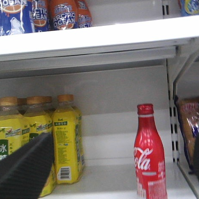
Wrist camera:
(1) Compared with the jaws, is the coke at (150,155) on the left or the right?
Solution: right
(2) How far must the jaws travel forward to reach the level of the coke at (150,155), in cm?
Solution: 18.9
